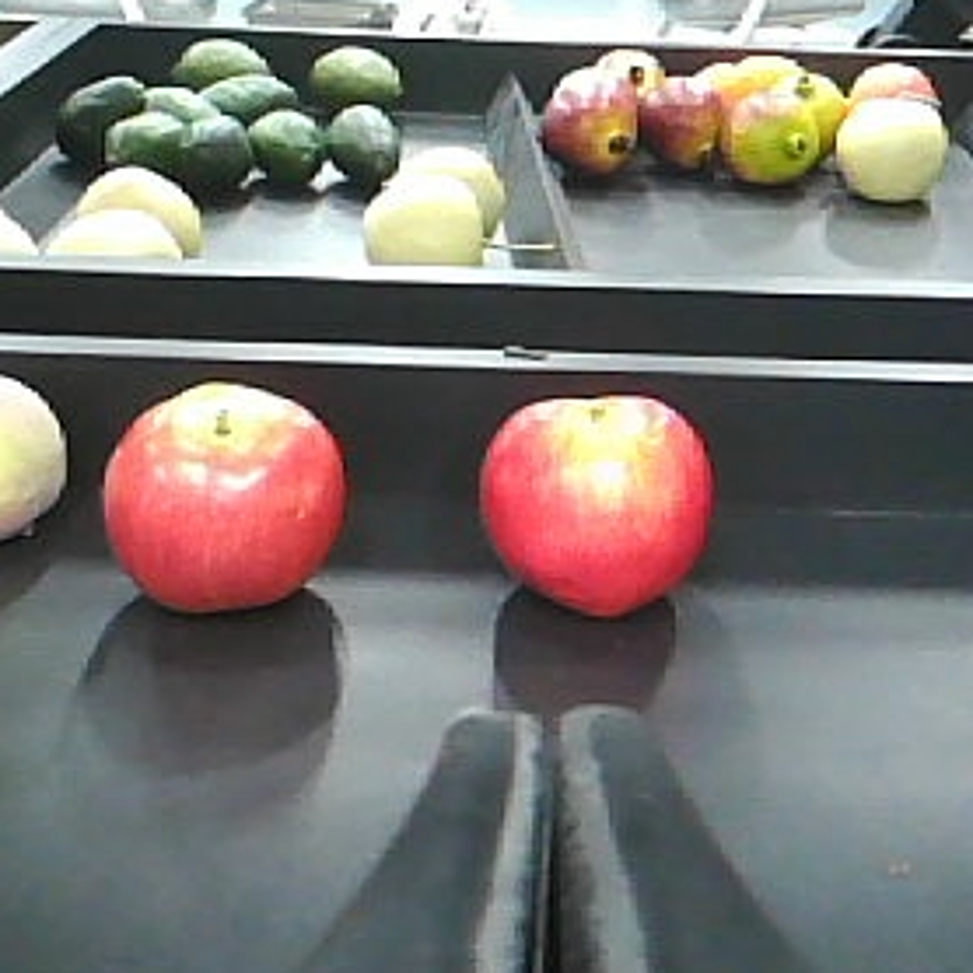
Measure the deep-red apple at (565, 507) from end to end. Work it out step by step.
Real size ≈ 9.7 cm
Edges: (481, 507), (712, 507)
Size in pixels = 712 − 481 = 231 px
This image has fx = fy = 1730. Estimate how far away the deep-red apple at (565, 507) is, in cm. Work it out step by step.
Depth = focal length × real size / size in pixels = 1730 × 9.7 / 231 = 72.6 cm
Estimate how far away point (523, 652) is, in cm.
70.3
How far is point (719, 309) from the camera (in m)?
0.918
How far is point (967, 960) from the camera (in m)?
0.537
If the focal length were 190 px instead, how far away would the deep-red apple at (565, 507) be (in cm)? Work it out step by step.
Depth = focal length × real size / size in pixels = 190 × 9.7 / 231 = 8.0 cm
